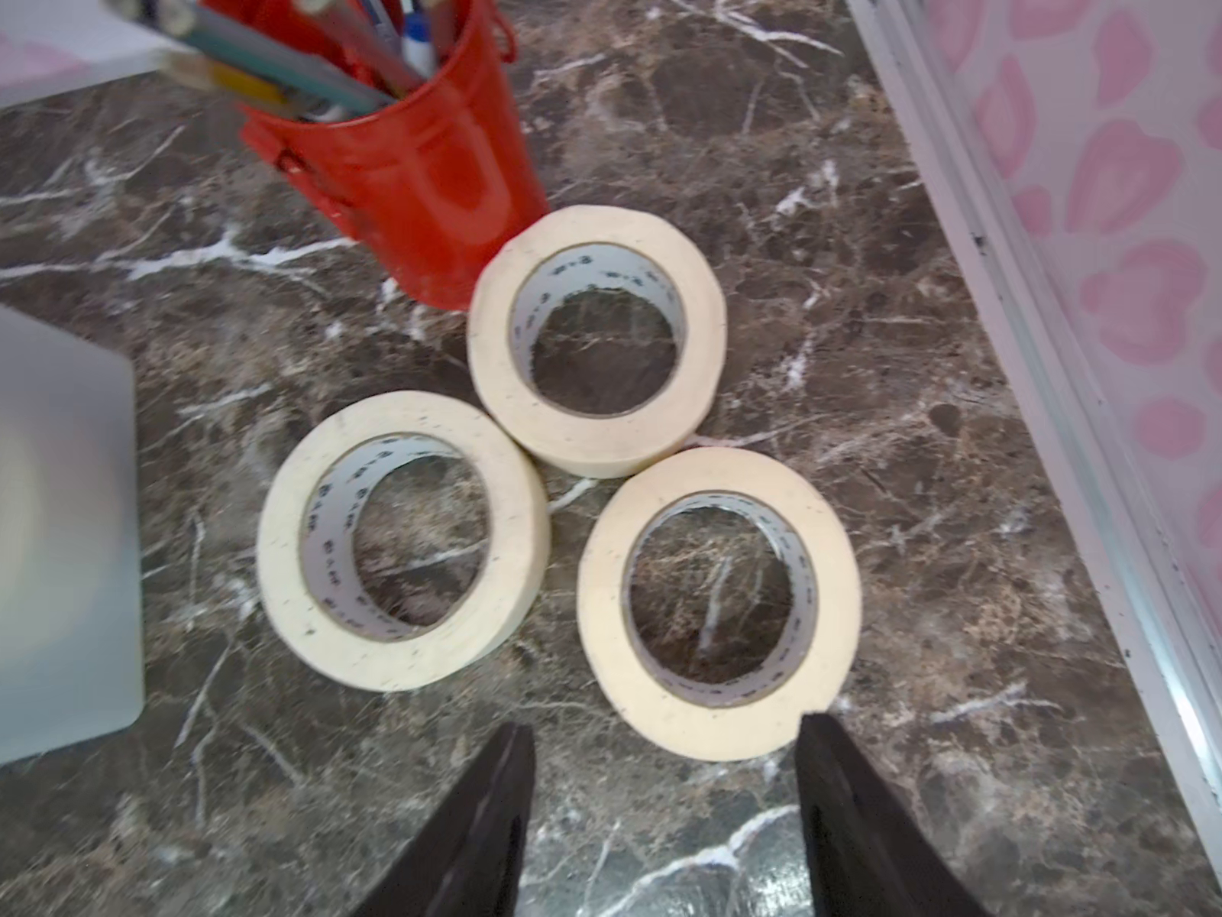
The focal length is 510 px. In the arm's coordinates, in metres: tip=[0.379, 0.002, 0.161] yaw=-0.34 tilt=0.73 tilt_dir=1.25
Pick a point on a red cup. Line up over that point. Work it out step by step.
Red cup: at (418, 183)
Going straight down, the gripper lands at: (660, 678)
Offset right in the picture ~ -0.089 m
Offset up in the picture ~ 0.166 m
Picture right, in the arm's axes = (cos(yaw), sin(yaw)) = (cos(-0.34), sin(-0.34)) = (0.943, -0.333)
Picture up, in the arm's axes = (-sin(yaw), cos(yaw)) = (0.333, 0.943)
Move = offset right * picture right + offset up * picture up = -0.089 * (0.943, -0.333) + 0.166 * (0.333, 0.943) = (-0.029, 0.186) m
New position = tip + move = (0.379, 0.002) + (-0.029, 0.186) = (0.350, 0.188) m
Length of the move = sqrt((-0.029)**2 + 0.186**2) = 0.188 m
Lined up to begin with (within 0.02 m)? 0.188 >= 0.02, so no
